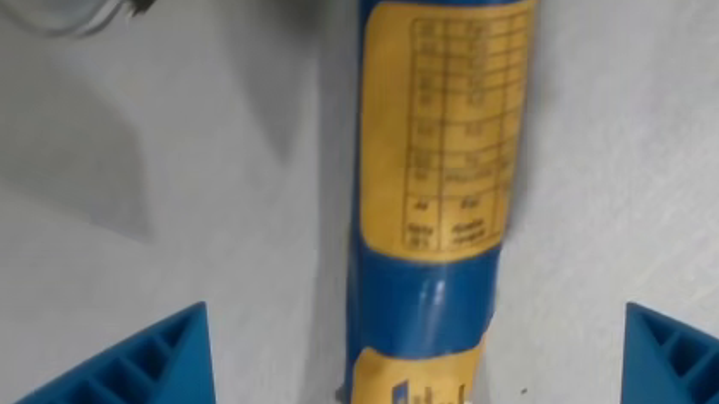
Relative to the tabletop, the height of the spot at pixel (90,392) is 12 centimeters.
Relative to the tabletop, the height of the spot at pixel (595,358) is 0 centimeters.
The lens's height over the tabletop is 23 centimeters.
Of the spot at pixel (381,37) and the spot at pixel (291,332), the spot at pixel (291,332) is lower.
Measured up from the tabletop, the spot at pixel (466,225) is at 3 centimeters.
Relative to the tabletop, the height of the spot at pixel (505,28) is 4 centimeters.
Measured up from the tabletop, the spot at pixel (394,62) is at 3 centimeters.
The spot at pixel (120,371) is 11 centimeters above the tabletop.
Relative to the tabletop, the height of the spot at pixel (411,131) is 3 centimeters.
